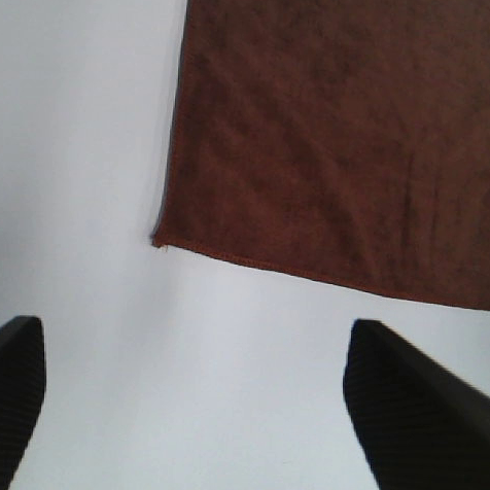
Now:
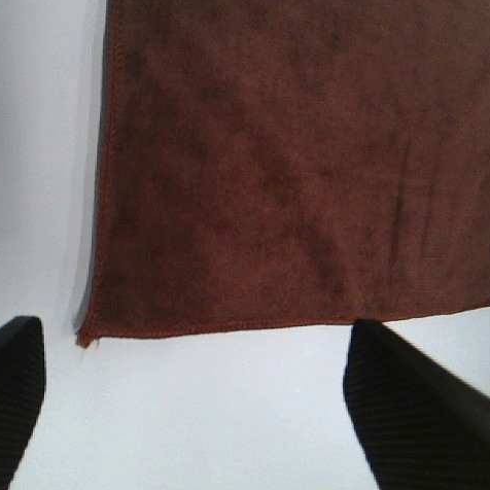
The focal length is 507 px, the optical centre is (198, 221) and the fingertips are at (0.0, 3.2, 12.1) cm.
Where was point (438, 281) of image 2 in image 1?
[449, 275]
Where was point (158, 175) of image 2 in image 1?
[213, 139]
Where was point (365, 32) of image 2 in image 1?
[371, 64]
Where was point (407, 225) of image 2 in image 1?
[415, 219]
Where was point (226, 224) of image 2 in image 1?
[262, 185]
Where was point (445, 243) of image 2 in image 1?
[453, 242]
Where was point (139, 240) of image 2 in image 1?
[199, 182]
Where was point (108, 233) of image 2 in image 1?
[177, 171]
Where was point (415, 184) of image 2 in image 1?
[421, 187]
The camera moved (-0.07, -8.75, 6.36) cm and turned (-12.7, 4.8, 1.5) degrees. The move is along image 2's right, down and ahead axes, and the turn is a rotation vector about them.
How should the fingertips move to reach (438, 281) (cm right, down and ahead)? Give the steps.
Same point in image 1: (449, 275)
Lens distortion: small
With the camera's turn undone = (449, 275) rotated by (12.7, -4.8, -1.5) degrees = (398, 156)
Shift in y = 156 - 281 = -125 px
Pixels from centre = 156 - 221 = -65 px
Depth = (focal length · move down - pixels from centre · move ahead) / shift = (507 · (-8.75) - (-65) · 6.36) / (-125) = (-4436.25 - (-413.4)) / (-125) = -4022.85 / (-125) = 32.2 cm
Right of the camera ≈ 15.0 cm
Down from the camera ≈ 3.8 cm
From the fingertips = (right, down, depth) - fingertips = (15.0, 3.8, 32.2) - (0.0, 3.2, 12.1) = (15.0, 0.6, 20.1) cm
If I closed now, would that point be between the fingertips? no
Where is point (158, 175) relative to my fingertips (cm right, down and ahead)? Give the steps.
Same point in image 1: (213, 139)
Lens distortion: small
With the camera's turn undone = (213, 139) rotated by (12.7, -4.8, -1.5) degrees = (166, 17)
Shift in y = 17 - 175 = -158 px
Pixels from centre = 17 - 221 = -204 px
Depth = (focal length · move down - pixels from centre · move ahead) / shift = (507 · (-8.75) - (-204) · 6.36) / (-158) = (-4436.25 - (-1297.44)) / (-158) = -3138.81 / (-158) = 19.9 cm
Right of the camera = (x - centre x) · depth / focal length = (158 - 198) · 19.9 / 507 = -1.6 cm
Down from the camera = (y - centre y) · depth / focal length = (175 - 221) · 19.9 / 507 = -1.8 cm
From the fingertips = (right, down, depth) - fingertips = (-1.6, -1.8, 19.9) - (0.0, 3.2, 12.1) = (-1.6, -5.0, 7.8) cm
If I closed now, would that point be between the fingertips? no
